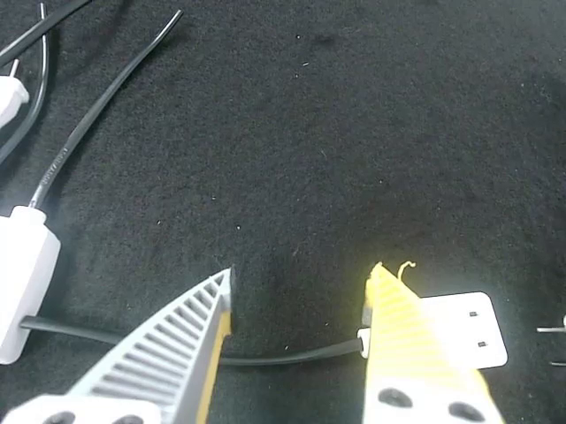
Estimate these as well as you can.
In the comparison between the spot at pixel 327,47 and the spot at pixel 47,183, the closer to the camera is the spot at pixel 47,183.
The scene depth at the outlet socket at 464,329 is 17 cm.
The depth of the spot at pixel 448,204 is 22 cm.
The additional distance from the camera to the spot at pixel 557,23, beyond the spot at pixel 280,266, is 11 cm.
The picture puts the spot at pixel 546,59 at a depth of 28 cm.
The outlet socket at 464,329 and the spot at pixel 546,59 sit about 22 cm from each other.
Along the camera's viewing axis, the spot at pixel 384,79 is 24 cm out.
